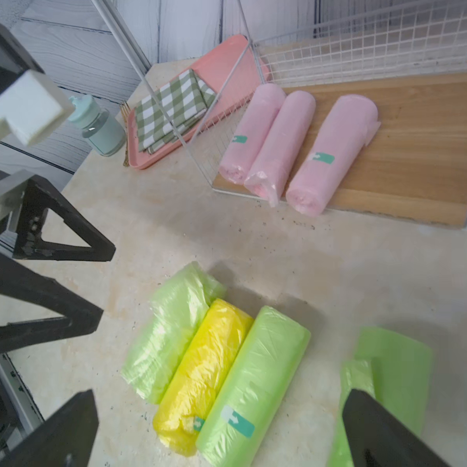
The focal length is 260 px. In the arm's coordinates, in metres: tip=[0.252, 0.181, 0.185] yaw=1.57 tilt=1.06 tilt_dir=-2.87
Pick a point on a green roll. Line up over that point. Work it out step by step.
Green roll: at (270, 355)
Spot straight below the gripper: (309, 408)
Offset right in the image ≈ -0.020 m
Offset up in the image ≈ 0.035 m
Image right, in the arm's axes = (cos(yaw), sin(yaw)) = (cos(1.57), sin(1.57)) = (0.001, 1.000)
Image up, in the arm's axes = (-sin(yaw), cos(yaw)) = (-1.000, 0.001)
Move = offset right × image right + offset up × image up = -0.020 × (0.001, 1.000) + 0.035 × (-1.000, 0.001) = (-0.035, -0.020) m
Goal = tip + move = (0.252, 0.181) + (-0.035, -0.020) = (0.217, 0.161) m
Distance to move = √((-0.035)² + (-0.020)²) = 0.040 m
Lined up before moving (within 0.02 m)? 0.040 ≥ 0.02, so no
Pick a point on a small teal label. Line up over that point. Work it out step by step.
Small teal label: at (236, 420)
Spot straight below the gripper: (309, 408)
Offset right in the image ≈ -0.051 m
Offset up in the image ≈ -0.010 m
Image right, in the arm's axes = (cos(yaw), sin(yaw)) = (cos(1.57), sin(1.57)) = (0.001, 1.000)
Image up, in the arm's axes = (-sin(yaw), cos(yaw)) = (-1.000, 0.001)
Move = offset right × image right + offset up × image up = -0.051 × (0.001, 1.000) + (-0.010) × (-1.000, 0.001) = (0.010, -0.051) m
Goal = tip + move = (0.252, 0.181) + (0.010, -0.051) = (0.262, 0.130) m
Distance to move = √(0.010² + (-0.051)²) = 0.052 m
Lined up before moving (within 0.02 m)? 0.052 ≥ 0.02, so no
